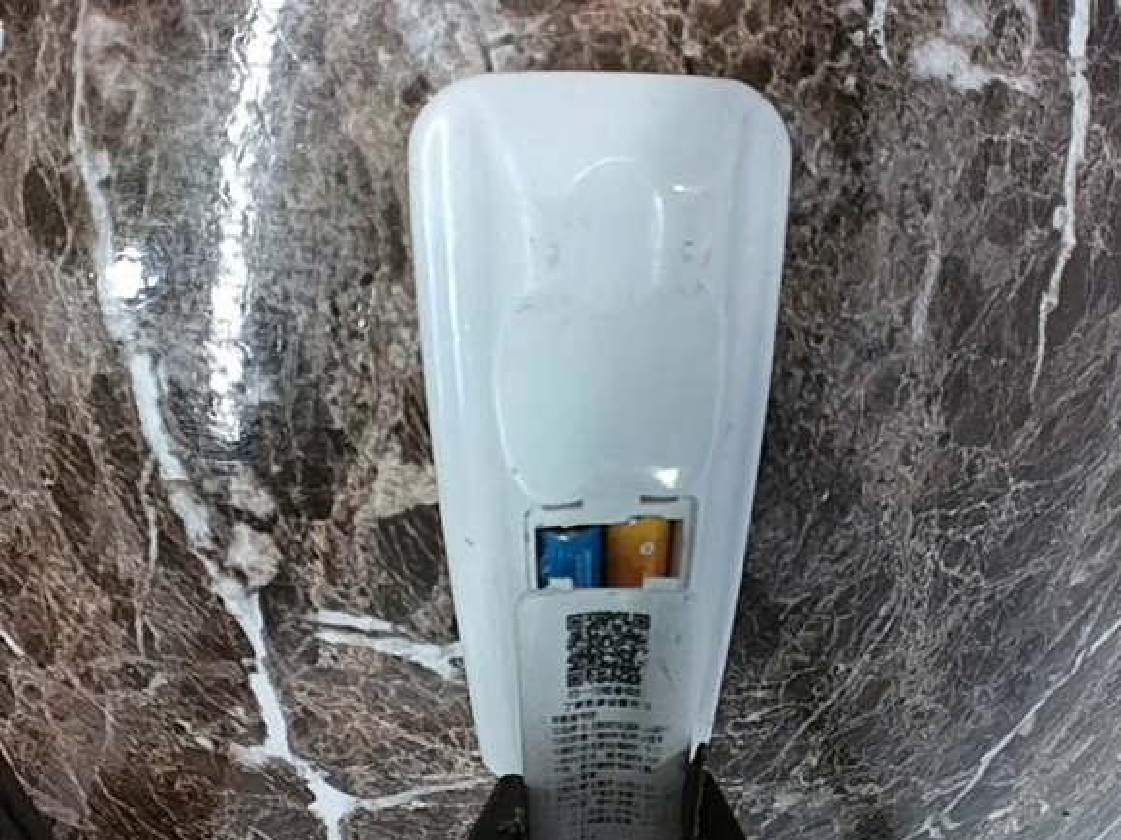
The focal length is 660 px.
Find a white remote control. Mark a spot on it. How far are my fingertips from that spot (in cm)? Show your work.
Where the fingertips would meet: at (603, 802), depth ≈ 9.4 cm
White remote control: at (601, 291), depth ≈ 7.7 cm
Forward = object depth - fingertip depth = 7.7 - 9.4 = -1.7 cm
Right of the fingertips ≈ 0.0 cm
Down from the fingertips ≈ -7.3 cm
Distance = √(forward² + right² + down²) = √((-1.7)² + 0.0² + (-7.3)²) = 7.5 cm
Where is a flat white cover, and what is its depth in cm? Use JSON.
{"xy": [605, 757], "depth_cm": 9.0}
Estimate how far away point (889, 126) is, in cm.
8.9
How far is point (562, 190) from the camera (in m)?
0.071
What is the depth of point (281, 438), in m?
0.101
